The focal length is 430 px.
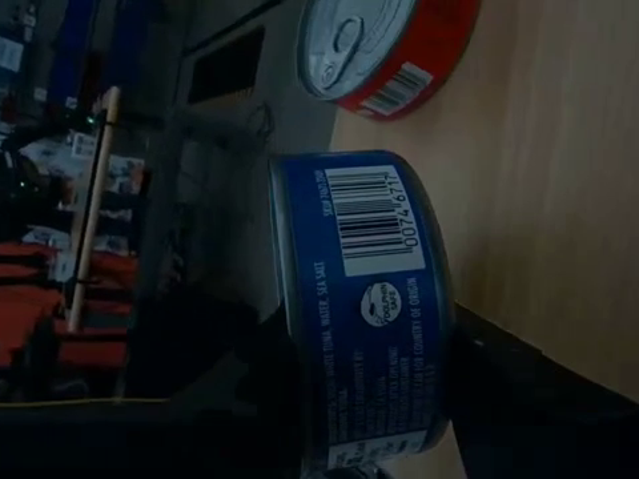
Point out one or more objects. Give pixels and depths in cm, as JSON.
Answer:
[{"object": "underside", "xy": [442, 401], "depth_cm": 8.8}, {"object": "blue-labelled tin", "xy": [369, 306], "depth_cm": 8.1}, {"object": "red tin", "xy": [376, 55], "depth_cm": 16.5}]

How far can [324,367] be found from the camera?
8.0cm

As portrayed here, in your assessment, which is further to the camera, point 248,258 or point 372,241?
point 248,258

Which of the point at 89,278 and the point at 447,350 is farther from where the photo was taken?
the point at 89,278

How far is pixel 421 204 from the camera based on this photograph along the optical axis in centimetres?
9.2

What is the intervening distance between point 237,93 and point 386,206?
2.620m

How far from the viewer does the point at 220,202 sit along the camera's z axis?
2476 millimetres

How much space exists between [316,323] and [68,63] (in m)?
3.834

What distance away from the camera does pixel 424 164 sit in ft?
0.593

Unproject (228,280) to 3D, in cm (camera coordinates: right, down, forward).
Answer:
(-46.1, 20.7, 223.1)

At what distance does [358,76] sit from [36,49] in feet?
12.371

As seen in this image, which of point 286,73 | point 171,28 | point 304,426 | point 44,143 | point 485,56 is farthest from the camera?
point 171,28

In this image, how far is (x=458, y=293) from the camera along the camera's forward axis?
0.158 metres

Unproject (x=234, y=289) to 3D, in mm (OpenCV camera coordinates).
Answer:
(-411, 245, 2141)

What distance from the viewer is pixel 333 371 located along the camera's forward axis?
0.080 m

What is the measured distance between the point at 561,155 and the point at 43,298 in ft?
9.252

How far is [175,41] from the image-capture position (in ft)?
11.496

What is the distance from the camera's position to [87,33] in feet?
10.648
